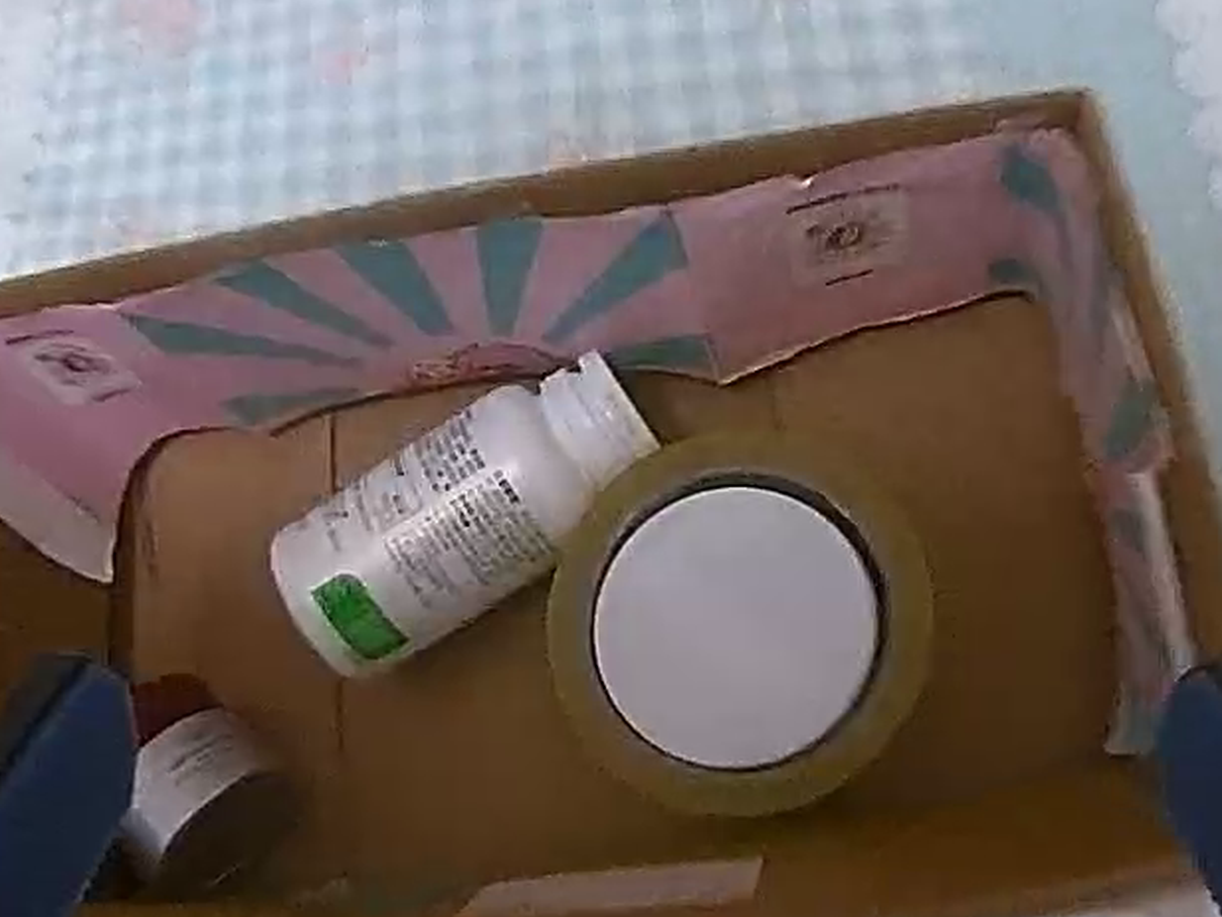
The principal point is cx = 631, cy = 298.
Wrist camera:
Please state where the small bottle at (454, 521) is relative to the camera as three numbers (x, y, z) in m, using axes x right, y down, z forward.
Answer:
[-0.044, 0.056, 0.311]
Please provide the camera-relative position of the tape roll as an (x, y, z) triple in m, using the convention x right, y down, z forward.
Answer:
[0.027, 0.072, 0.292]
